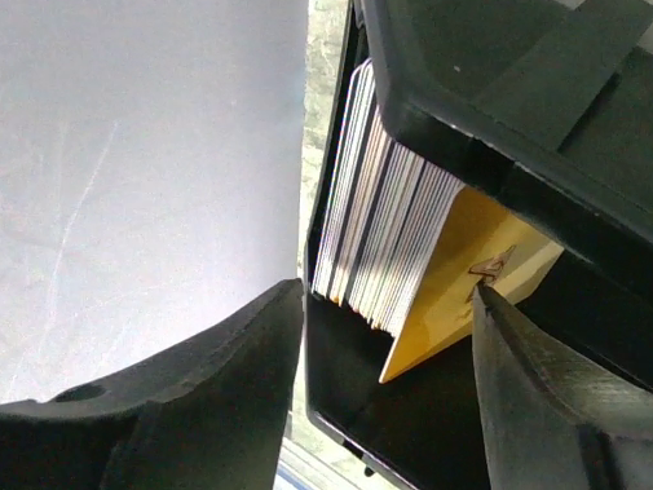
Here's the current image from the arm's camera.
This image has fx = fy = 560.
[INFO] closest to lens, the spot at [380, 8] or the spot at [404, 180]: the spot at [380, 8]
[INFO] distance between the spot at [380, 8] and the spot at [270, 170]: 18.3 centimeters
[INFO] the spot at [489, 142] distance from viewpoint: 7.3 centimeters
